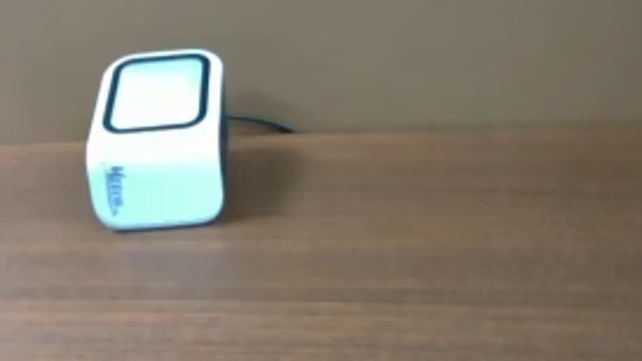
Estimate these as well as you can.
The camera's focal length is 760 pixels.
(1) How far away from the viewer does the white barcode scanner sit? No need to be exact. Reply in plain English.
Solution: The white barcode scanner lies at roughly 51 centimetres from the camera.
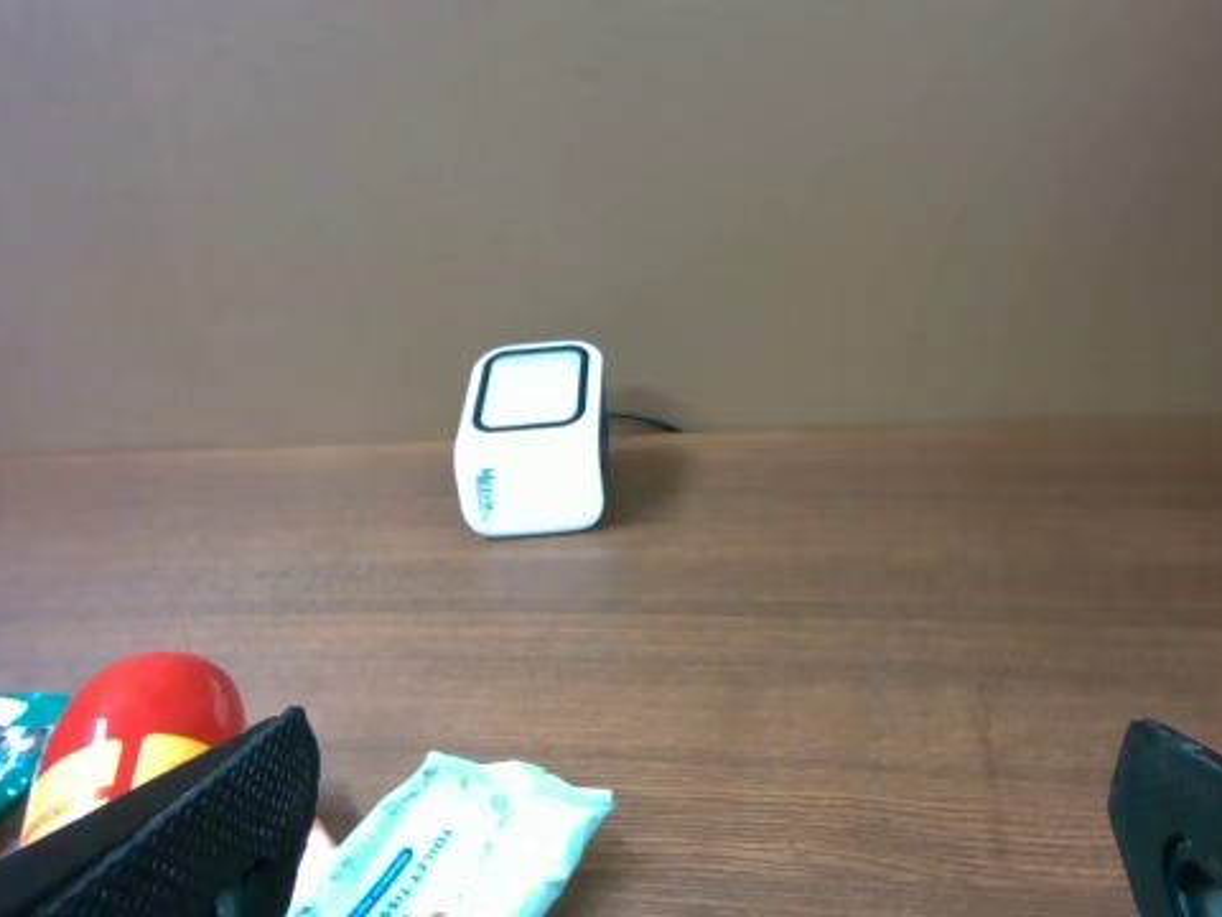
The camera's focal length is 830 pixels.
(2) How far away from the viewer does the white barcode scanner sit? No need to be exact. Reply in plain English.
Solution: The white barcode scanner lies at roughly 51 centimetres from the camera.
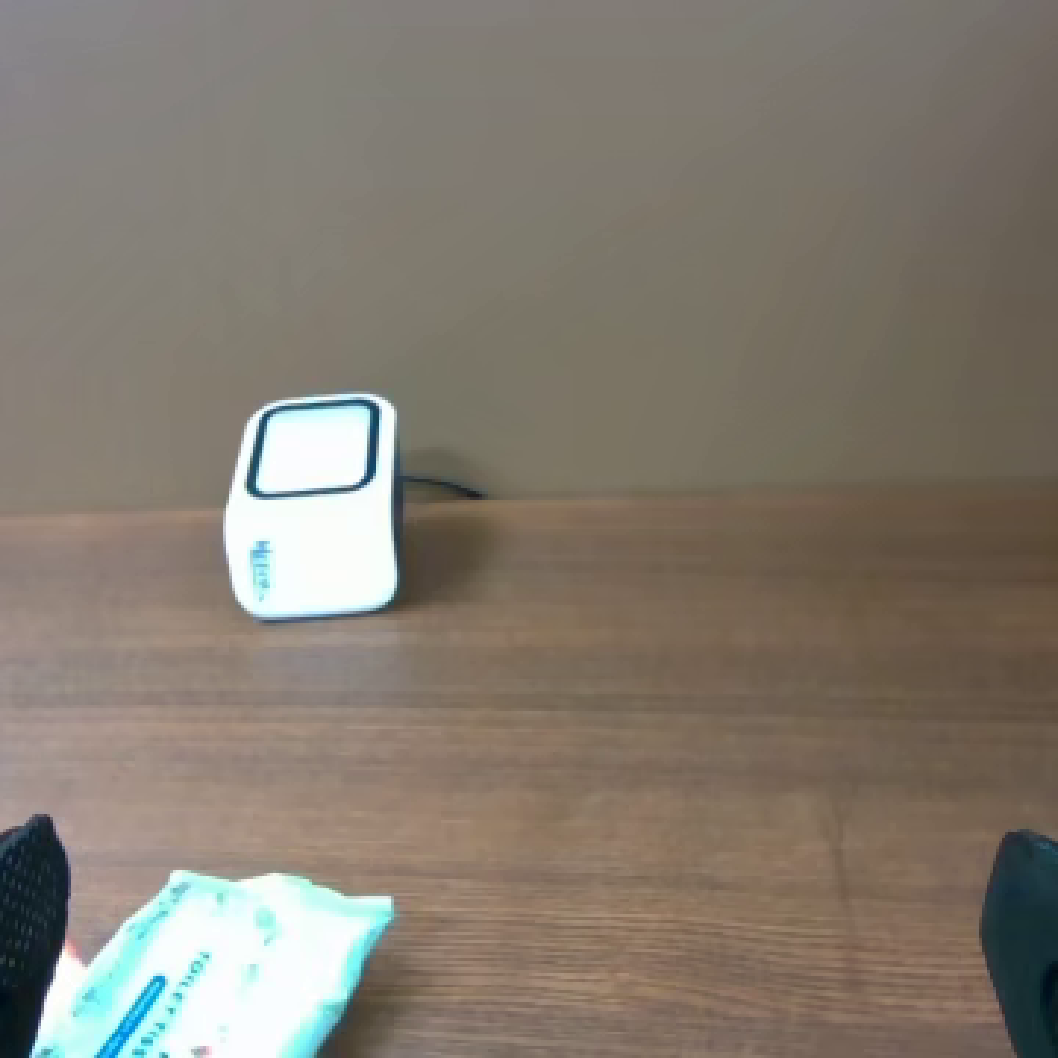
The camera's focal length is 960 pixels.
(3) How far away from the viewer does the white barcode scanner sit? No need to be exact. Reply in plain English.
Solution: The white barcode scanner lies at roughly 51 centimetres from the camera.
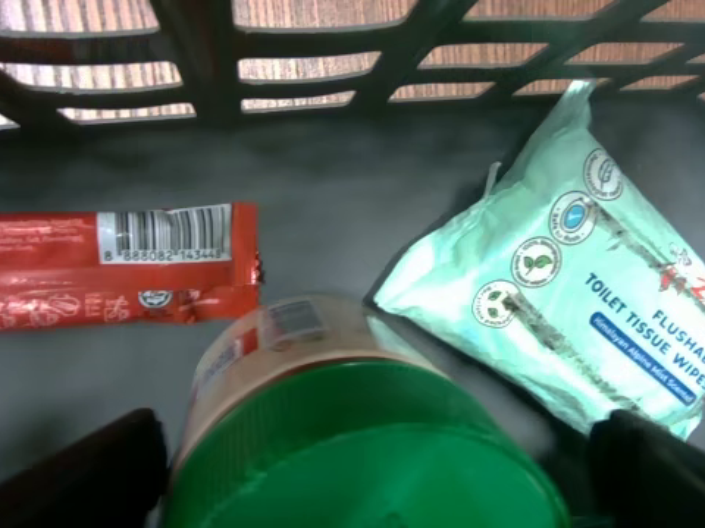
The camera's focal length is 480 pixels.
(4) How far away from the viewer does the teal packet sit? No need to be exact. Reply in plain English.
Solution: The teal packet lies at roughly 13 centimetres from the camera.
